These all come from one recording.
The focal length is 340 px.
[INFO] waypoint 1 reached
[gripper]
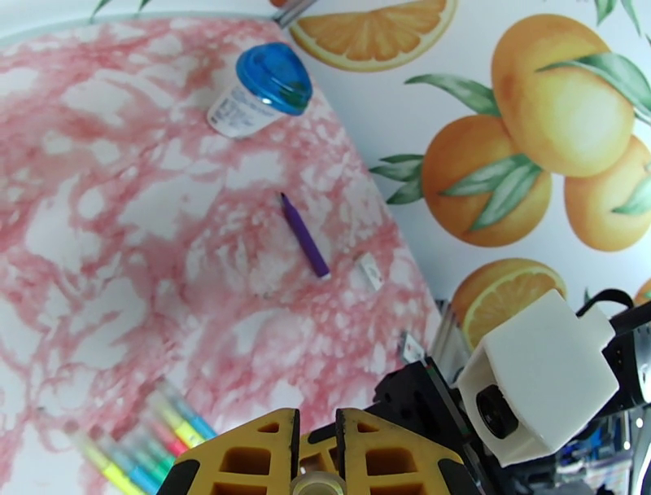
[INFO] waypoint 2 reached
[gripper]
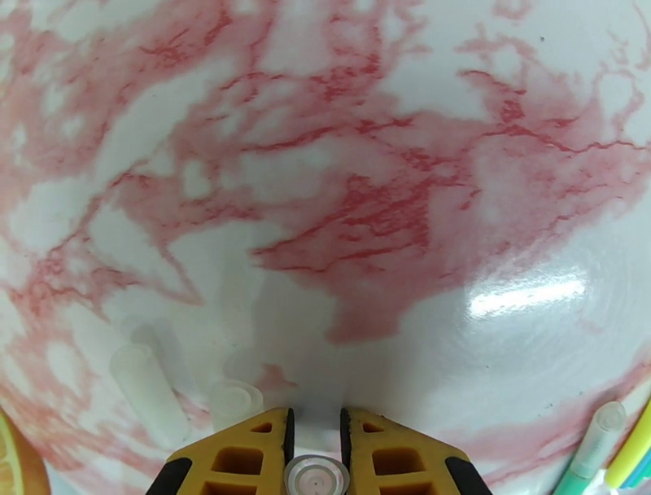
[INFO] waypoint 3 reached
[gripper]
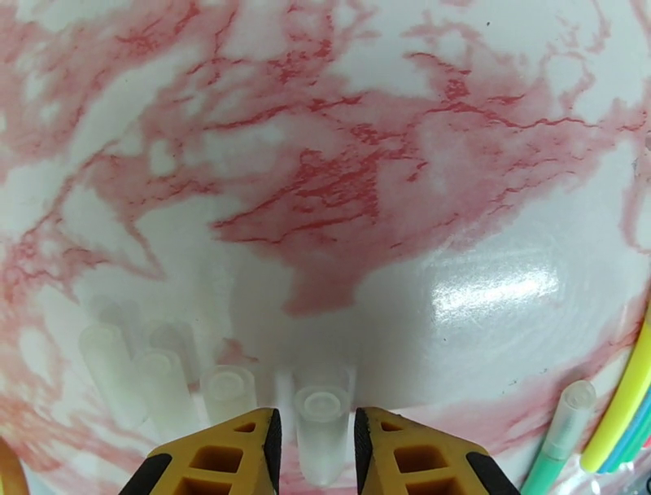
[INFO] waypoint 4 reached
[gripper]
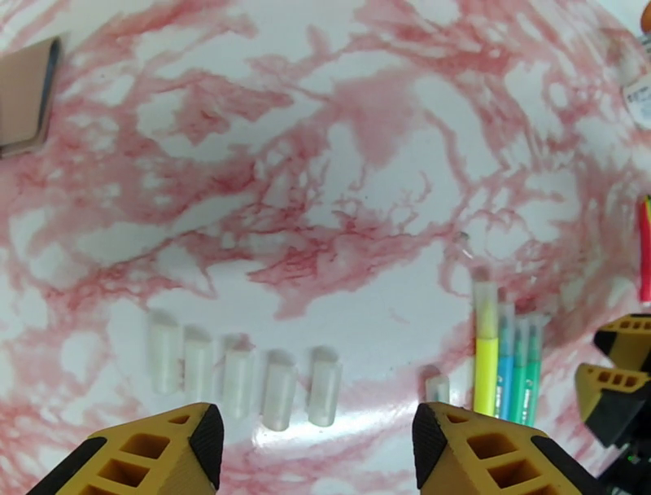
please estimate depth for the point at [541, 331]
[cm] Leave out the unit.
21.5

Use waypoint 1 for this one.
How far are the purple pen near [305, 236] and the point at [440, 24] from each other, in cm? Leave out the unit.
45.9

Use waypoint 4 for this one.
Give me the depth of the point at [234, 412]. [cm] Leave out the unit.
17.4

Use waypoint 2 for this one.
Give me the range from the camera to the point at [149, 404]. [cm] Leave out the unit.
10.5

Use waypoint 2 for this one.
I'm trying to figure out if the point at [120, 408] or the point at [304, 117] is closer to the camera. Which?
point at [304, 117]

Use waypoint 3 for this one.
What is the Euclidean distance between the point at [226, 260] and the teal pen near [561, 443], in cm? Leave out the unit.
13.7

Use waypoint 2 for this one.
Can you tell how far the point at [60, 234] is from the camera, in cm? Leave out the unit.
8.1

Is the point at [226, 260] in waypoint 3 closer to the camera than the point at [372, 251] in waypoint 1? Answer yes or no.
Yes

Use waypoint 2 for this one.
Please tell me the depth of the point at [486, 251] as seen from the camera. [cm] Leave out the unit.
6.5

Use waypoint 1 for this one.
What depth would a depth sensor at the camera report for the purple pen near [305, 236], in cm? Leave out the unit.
43.2

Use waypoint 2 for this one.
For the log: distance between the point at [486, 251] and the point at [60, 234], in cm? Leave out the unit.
11.4

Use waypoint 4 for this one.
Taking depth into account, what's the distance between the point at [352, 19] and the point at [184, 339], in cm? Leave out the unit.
21.9

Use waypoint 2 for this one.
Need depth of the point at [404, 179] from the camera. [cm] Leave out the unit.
6.2

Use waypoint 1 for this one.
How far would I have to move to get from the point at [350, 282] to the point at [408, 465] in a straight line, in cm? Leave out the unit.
42.4

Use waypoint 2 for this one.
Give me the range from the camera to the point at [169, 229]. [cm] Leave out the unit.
7.4

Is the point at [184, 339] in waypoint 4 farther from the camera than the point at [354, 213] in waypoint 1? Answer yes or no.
No

